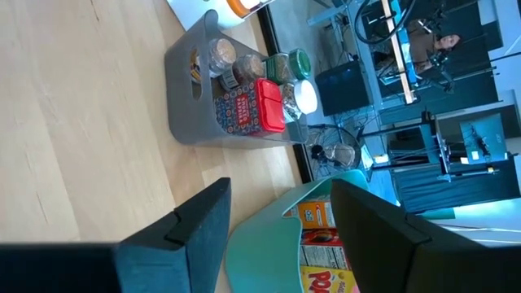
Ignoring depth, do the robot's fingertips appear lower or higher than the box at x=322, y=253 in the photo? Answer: higher
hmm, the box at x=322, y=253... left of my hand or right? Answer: right
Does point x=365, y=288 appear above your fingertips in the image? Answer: no
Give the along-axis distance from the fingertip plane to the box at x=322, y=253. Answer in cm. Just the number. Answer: 20.6
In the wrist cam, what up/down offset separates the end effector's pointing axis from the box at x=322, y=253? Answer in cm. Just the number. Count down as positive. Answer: 22.5
